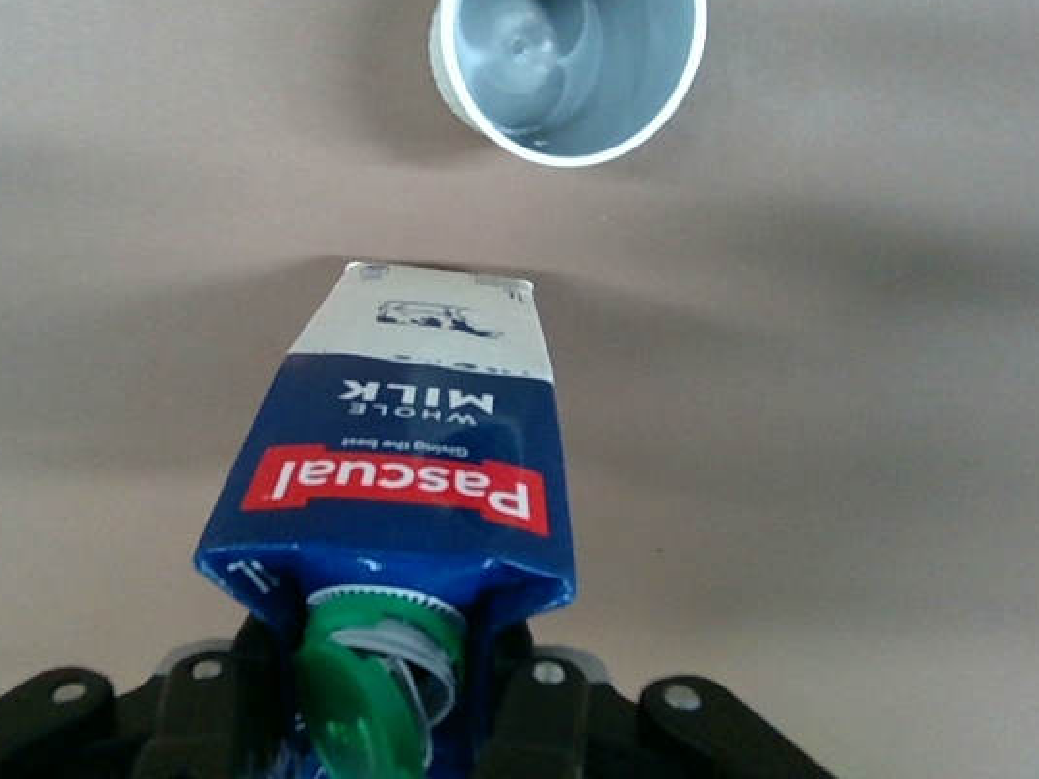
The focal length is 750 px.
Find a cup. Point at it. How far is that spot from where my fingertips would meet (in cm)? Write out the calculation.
Where the fingertips would meet: at (392, 637), depth ≈ 16.4 cm
Cup: at (569, 29), depth ≈ 31.3 cm
Forward = object depth − fingertip depth = 31.3 − 16.4 = 14.9 cm
Right of the fingertips ≈ 6.5 cm
Down from the fingertips ≈ -19.9 cm
Distance = √(forward² + right² + down²) = √(14.9² + 6.5² + (-19.9)²) = 25.7 cm
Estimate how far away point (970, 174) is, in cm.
34.6
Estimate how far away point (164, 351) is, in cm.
34.4
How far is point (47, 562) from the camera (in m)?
0.373
